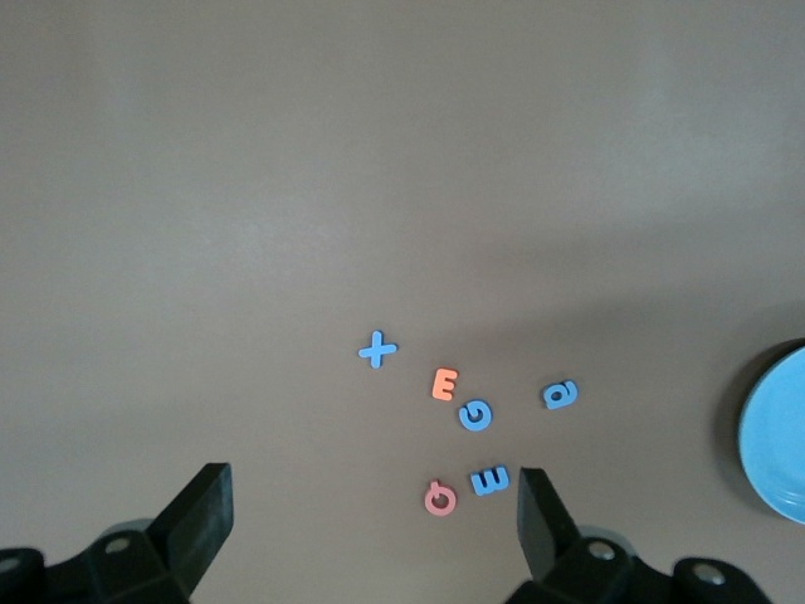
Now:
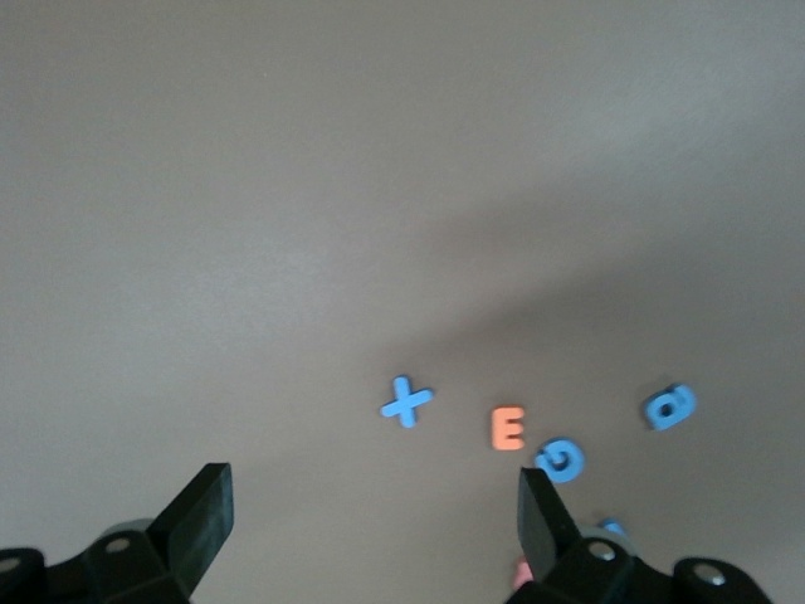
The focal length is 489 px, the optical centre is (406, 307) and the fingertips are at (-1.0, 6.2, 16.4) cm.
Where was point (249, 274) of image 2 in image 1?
[286, 234]
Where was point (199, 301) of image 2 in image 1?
[247, 245]
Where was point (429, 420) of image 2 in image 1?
[391, 366]
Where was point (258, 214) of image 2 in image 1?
[302, 193]
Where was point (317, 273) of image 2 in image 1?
[335, 244]
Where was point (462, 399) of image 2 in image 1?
[417, 356]
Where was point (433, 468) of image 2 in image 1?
[386, 401]
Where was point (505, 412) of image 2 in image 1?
[445, 372]
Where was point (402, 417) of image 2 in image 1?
[372, 360]
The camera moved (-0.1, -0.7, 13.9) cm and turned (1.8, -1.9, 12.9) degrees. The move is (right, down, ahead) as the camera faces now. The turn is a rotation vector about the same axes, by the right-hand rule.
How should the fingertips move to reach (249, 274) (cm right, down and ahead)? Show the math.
Same point in image 1: (286, 234)
Lens distortion: small
Corrected for the turn = (286, 234) rotated by (-1.8, 1.9, -12.9) degrees = (292, 276)
Shift in x = 292 - 249 = 43 px
Pixels from centre = 292 - 406 = -114 px
Depth = (focal length * move right - pixels from centre * move ahead) / shift = (489 * (-0.1) - (-114) * 13.9) / 43 = (-48.9 - (-1584.6)) / 43 = 1535.7 / 43 = 35.7 cm
Right of the camera = (x - centre x) * depth / focal length = (249 - 406) * 35.7 / 489 = -11.5 cm
Down from the camera = (y - centre y) * depth / focal length = (274 - 307) * 35.7 / 489 = -2.4 cm
Offset = (right, down, depth) - fingertips = (-11.5, -2.4, 35.7) - (-1.0, 6.2, 16.4) = (-10.5, -8.6, 19.3) cm
Would the fingertips close on that exact spot? no
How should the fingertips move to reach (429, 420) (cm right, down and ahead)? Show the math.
Same point in image 1: (391, 366)
Lens distortion: small
Corrected for the turn = (391, 366) rotated by (-1.8, 1.9, -12.9) degrees = (422, 382)
Shift in y = 382 - 420 = -38 px
Pixels from centre = 382 - 307 = 75 px
Depth = (focal length * move down - pixels from centre * move ahead) / shift = (489 * (-0.7) - 75 * 13.9) / (-38) = (-342.3 - 1042.5) / (-38) = -1384.8 / (-38) = 36.4 cm
Right of the camera = (x - centre x) * depth / focal length = (429 - 406) * 36.4 / 489 = 1.7 cm
Down from the camera = (y - centre y) * depth / focal length = (420 - 307) * 36.4 / 489 = 8.4 cm
Offset = (right, down, depth) - fingertips = (1.7, 8.4, 36.4) - (-1.0, 6.2, 16.4) = (2.7, 2.2, 20.0) cm
Would the fingertips close on that exact spot? no
